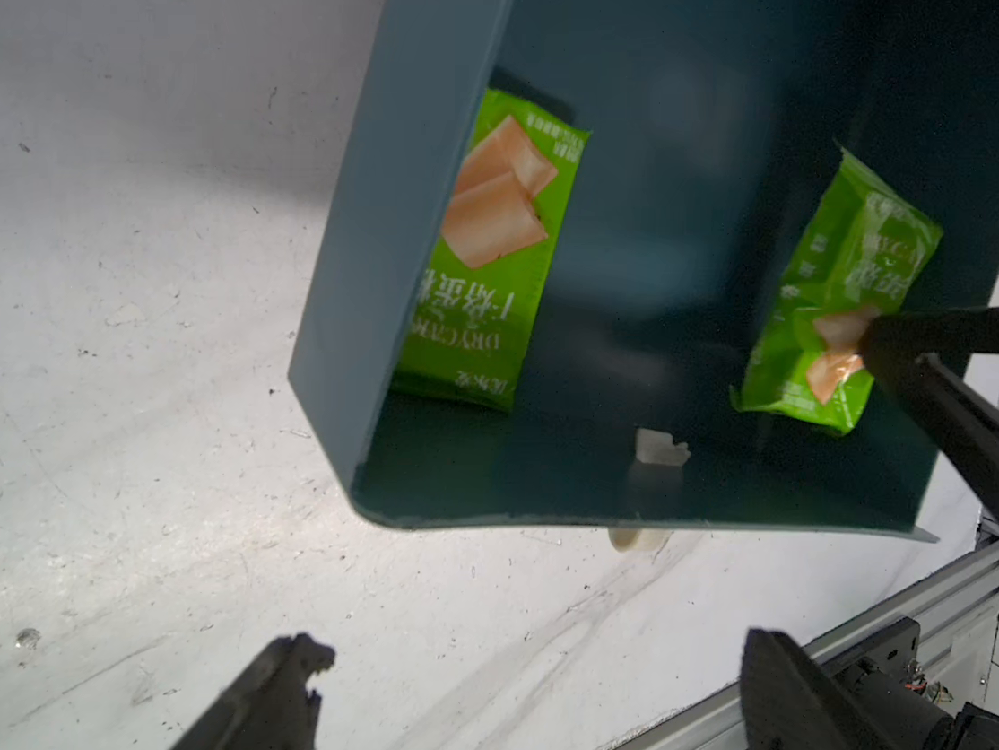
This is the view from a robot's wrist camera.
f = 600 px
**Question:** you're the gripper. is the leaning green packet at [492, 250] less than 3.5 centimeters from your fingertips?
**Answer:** no

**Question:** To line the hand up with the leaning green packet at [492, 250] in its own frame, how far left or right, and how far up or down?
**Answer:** left: 0.3 centimeters; up: 3.6 centimeters

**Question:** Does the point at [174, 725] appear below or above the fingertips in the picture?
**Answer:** below

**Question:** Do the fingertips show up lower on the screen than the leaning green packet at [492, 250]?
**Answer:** yes

